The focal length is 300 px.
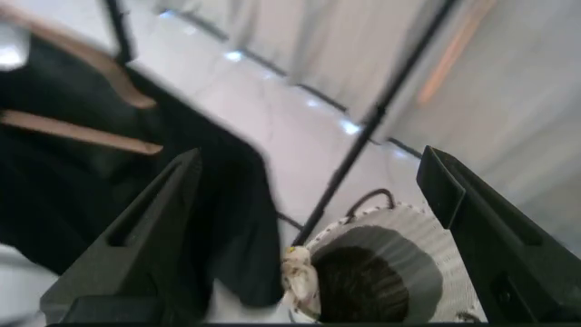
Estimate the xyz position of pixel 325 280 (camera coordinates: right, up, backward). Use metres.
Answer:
(0.129, -0.401, -1.023)

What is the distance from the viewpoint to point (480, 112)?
1185mm

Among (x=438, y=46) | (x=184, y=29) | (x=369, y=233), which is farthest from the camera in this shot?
(x=184, y=29)

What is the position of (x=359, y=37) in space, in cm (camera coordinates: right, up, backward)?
(31.9, 56.7, -130.8)

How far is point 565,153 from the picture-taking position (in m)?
1.101

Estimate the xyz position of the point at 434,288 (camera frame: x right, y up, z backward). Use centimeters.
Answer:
(42.5, -36.0, -85.2)

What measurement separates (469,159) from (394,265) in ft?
2.325

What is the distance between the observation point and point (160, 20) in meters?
1.701

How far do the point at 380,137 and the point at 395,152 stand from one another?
11.5 cm

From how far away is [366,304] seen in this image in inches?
39.86

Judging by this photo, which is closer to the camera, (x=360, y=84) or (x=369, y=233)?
(x=369, y=233)

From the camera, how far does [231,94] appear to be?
149.7 cm

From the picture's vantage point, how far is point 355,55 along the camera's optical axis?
4.510ft

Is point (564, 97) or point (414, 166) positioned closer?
point (564, 97)

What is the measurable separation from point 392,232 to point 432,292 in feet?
0.651

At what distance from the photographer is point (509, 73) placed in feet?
3.410

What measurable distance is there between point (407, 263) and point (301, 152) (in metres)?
0.662

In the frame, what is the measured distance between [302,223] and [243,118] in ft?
1.925

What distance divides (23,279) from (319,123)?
1272 mm

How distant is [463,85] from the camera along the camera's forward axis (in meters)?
1.156

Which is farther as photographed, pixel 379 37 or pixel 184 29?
pixel 184 29

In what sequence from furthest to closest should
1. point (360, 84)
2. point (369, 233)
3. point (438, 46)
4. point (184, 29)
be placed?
point (184, 29), point (360, 84), point (438, 46), point (369, 233)

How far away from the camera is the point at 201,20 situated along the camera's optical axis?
1722mm
